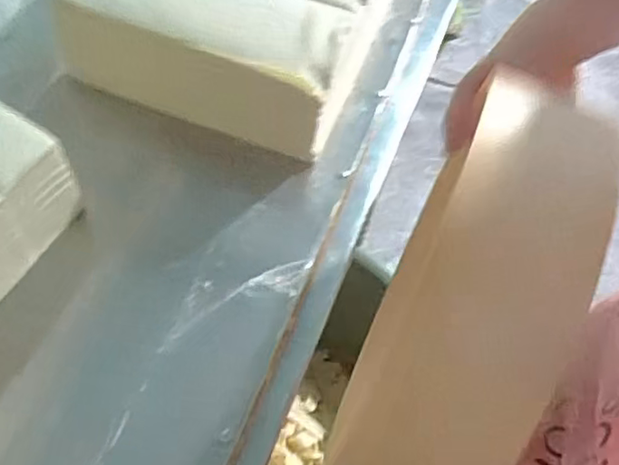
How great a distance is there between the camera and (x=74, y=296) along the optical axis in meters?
0.48

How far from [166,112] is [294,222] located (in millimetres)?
172

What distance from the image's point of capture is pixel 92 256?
497 mm

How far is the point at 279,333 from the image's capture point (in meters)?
0.47

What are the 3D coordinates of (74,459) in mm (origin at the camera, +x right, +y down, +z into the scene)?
(-154, 148, 403)

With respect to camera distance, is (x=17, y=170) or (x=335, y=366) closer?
(x=17, y=170)

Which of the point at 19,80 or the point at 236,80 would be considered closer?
the point at 236,80

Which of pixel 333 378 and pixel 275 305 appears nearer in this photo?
pixel 275 305

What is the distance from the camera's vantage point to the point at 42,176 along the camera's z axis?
443mm

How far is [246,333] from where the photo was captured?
46.4cm

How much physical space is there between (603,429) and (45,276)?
0.40 m

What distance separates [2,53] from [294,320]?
18.06 inches

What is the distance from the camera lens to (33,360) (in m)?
0.45

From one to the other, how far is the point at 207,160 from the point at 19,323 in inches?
8.56

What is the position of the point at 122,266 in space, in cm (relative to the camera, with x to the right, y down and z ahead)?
(-15.2, 2.8, 49.6)

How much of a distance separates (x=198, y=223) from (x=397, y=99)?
25.5 cm

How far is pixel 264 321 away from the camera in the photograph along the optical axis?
472mm

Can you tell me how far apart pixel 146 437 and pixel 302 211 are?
22.5 centimetres

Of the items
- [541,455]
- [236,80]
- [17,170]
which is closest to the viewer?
[541,455]

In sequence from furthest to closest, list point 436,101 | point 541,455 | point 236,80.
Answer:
1. point 436,101
2. point 236,80
3. point 541,455

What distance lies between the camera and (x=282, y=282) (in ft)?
1.63

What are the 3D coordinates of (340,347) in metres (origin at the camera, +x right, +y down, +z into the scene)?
(0.040, 0.153, 0.827)

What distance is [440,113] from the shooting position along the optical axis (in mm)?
1844
